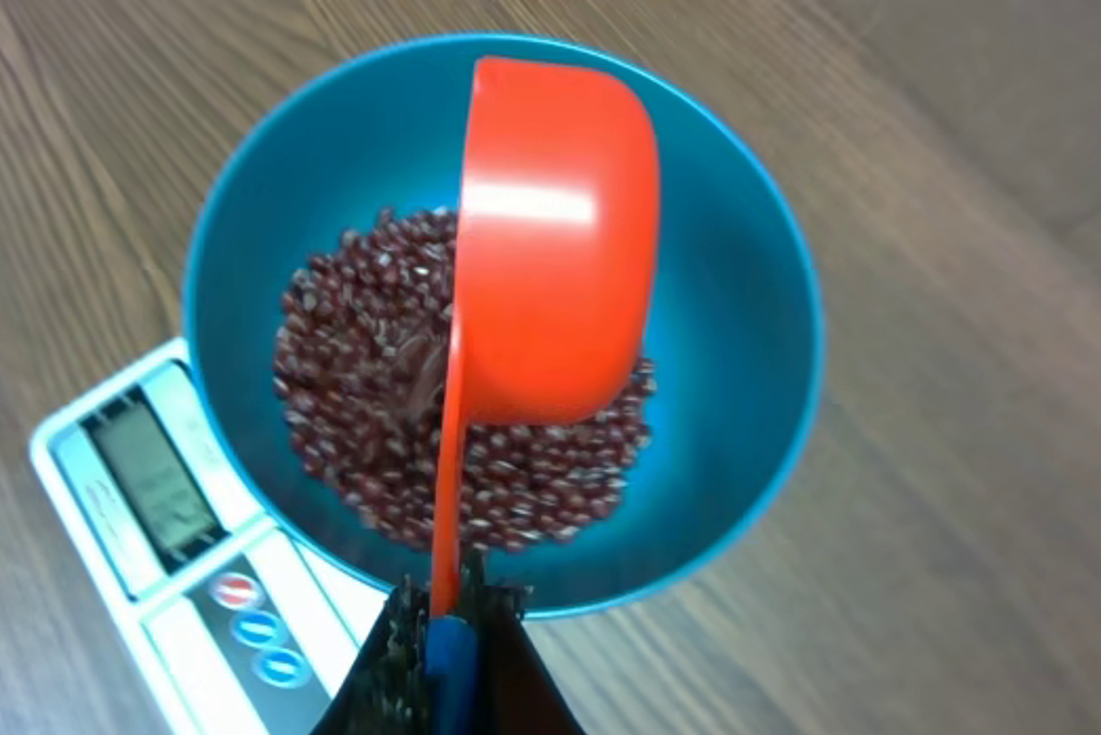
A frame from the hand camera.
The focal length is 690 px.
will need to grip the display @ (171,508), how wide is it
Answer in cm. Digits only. 2.2
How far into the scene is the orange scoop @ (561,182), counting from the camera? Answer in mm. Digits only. 92
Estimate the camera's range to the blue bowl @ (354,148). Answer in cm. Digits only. 21.7
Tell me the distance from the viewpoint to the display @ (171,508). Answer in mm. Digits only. 233
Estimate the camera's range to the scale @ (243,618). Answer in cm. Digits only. 22.4
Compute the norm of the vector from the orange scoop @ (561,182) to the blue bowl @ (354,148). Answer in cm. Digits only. 14.2
